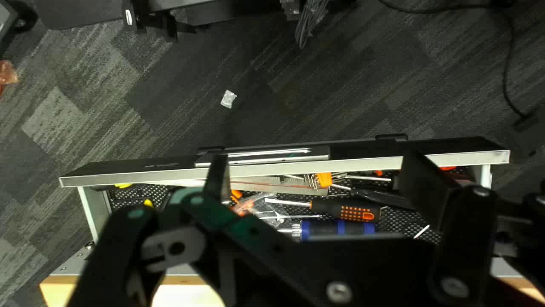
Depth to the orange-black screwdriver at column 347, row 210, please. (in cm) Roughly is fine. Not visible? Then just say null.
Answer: Around 49 cm
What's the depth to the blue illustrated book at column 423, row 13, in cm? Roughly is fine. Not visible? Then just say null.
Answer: null
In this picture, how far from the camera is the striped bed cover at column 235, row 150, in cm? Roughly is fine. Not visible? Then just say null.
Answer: null
